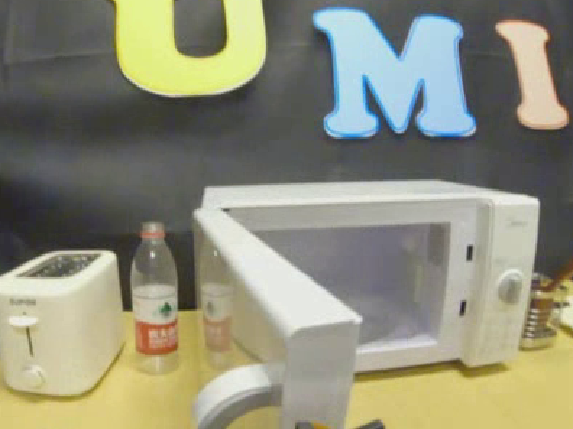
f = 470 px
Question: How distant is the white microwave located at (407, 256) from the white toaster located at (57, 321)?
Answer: About 0.520 metres.

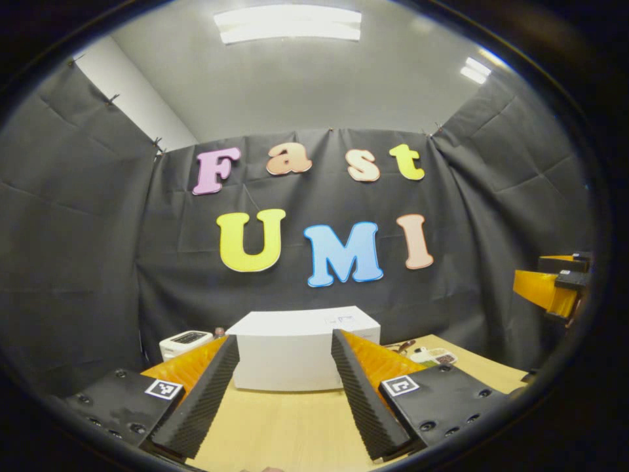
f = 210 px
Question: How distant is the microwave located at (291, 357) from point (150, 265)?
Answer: About 0.931 metres.

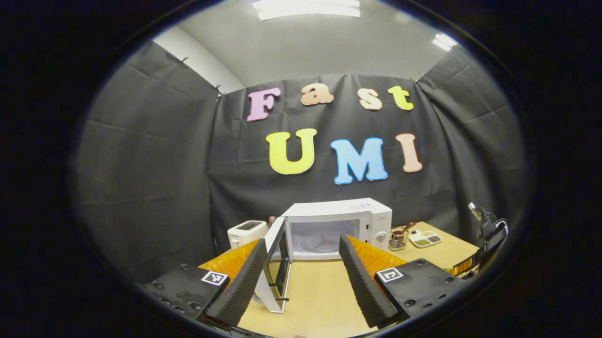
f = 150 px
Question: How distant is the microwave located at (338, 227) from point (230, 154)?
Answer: About 0.937 metres.

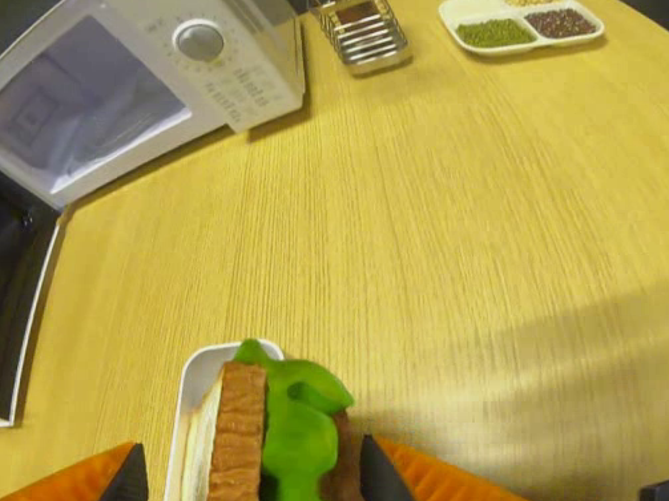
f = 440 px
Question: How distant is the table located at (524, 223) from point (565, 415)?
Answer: About 0.131 metres.

